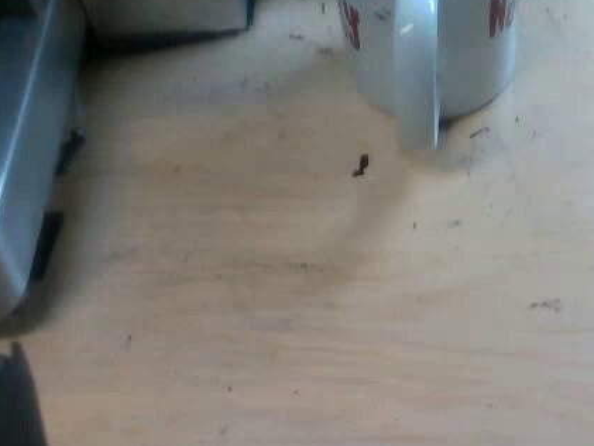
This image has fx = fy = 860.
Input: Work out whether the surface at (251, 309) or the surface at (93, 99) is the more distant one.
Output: surface at (93, 99)
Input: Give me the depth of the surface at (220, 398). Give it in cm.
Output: 33.3
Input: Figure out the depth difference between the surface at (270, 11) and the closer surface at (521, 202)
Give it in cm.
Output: 10.4
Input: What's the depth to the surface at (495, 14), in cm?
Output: 36.2
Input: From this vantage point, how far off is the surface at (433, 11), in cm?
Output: 32.7
